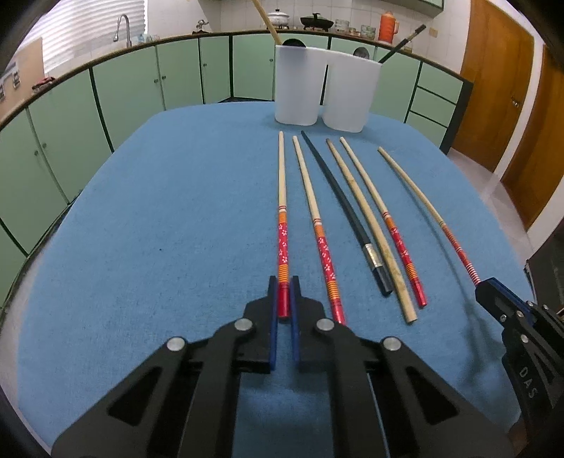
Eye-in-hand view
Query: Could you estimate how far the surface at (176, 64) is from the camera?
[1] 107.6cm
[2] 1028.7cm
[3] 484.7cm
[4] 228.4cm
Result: 1
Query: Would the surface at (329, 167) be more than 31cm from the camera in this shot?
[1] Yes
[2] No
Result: 2
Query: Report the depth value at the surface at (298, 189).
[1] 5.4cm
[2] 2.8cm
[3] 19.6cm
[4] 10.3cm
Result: 3
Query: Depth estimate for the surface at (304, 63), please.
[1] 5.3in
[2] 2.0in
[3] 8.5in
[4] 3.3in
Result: 3
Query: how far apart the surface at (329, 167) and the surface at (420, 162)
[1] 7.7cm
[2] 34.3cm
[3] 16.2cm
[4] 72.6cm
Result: 3
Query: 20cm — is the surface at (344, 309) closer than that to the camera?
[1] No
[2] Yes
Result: 2
